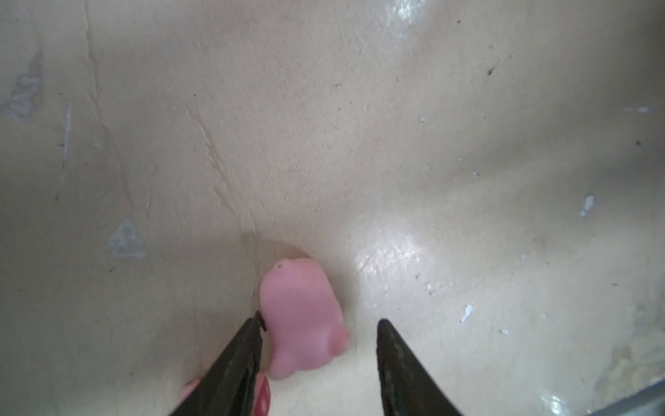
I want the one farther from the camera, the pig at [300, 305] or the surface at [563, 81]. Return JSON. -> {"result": "surface at [563, 81]"}
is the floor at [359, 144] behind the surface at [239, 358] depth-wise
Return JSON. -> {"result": true}
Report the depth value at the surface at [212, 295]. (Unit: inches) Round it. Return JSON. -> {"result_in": 4}
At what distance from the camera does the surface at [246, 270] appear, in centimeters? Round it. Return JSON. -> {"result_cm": 11}
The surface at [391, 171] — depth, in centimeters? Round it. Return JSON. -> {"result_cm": 11}
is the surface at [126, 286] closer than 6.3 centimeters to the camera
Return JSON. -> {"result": false}
